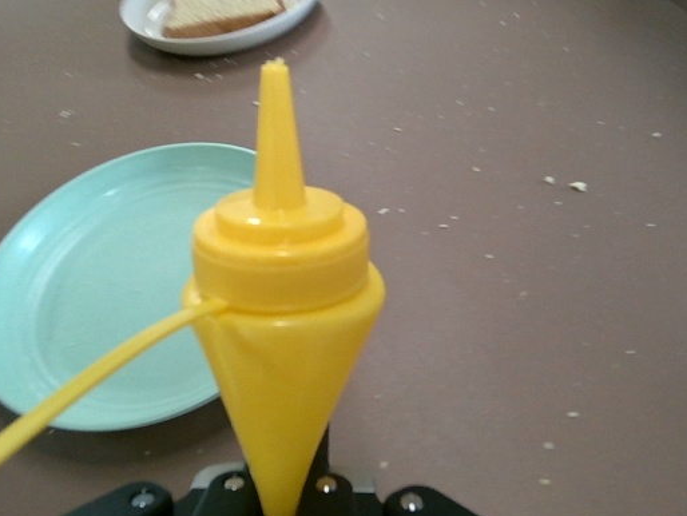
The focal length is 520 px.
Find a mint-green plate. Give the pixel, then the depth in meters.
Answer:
(87, 297), 0.302 meters

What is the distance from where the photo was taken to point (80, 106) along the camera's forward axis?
0.442 meters

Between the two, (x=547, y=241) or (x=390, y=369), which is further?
(x=547, y=241)

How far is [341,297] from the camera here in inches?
3.97

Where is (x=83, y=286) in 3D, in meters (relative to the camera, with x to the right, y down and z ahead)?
(-0.157, 0.017, 0.308)

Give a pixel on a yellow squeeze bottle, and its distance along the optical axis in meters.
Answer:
(285, 284), 0.097 meters

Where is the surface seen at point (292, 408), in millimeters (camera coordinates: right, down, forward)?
(-10, 30, 104)

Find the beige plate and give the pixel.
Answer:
(142, 4)

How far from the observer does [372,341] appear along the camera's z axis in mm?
272

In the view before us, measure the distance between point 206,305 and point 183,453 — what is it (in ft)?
0.568

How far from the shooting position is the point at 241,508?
10.8 cm

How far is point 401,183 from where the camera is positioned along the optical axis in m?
0.343

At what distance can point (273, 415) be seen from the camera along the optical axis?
10.4 centimetres

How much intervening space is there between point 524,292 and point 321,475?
0.194 m

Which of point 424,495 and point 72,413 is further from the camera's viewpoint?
point 72,413

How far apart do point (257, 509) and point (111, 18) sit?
0.577 m

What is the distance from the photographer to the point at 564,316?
0.886 feet

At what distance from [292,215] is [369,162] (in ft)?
0.877

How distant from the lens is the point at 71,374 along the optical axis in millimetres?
269
